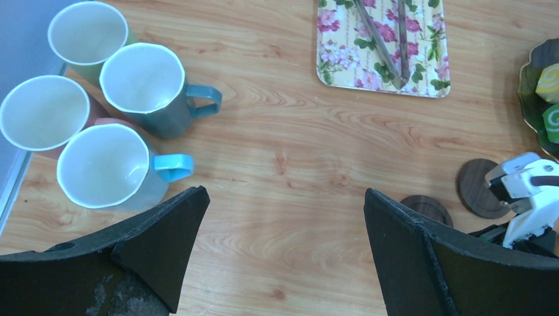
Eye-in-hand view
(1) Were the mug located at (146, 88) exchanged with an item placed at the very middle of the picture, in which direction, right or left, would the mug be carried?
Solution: Right.
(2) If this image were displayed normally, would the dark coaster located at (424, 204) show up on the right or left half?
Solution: Right.
